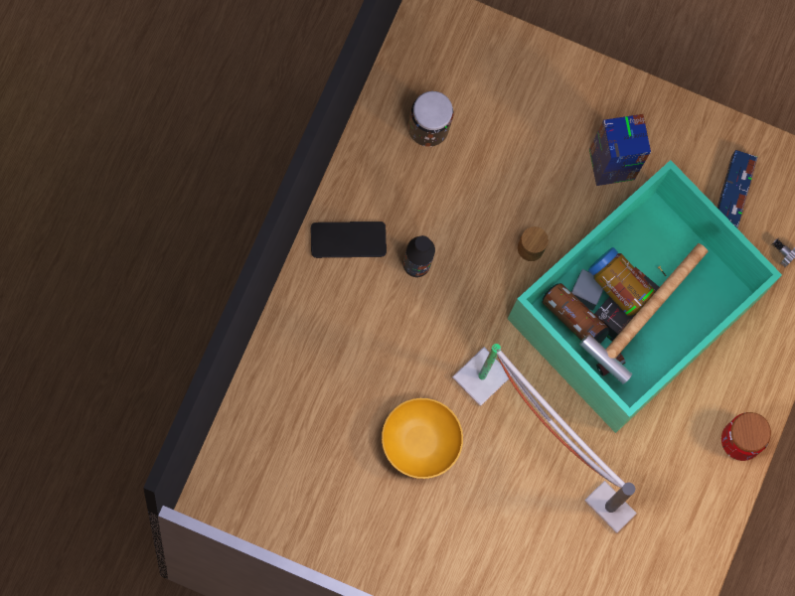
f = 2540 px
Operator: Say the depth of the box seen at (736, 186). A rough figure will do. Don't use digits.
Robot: Four hundred ninety centimetres
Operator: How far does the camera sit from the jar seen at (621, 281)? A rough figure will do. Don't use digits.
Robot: Four hundred seventy-two centimetres
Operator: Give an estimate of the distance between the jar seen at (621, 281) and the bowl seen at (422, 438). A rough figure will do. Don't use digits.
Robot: Forty-eight centimetres
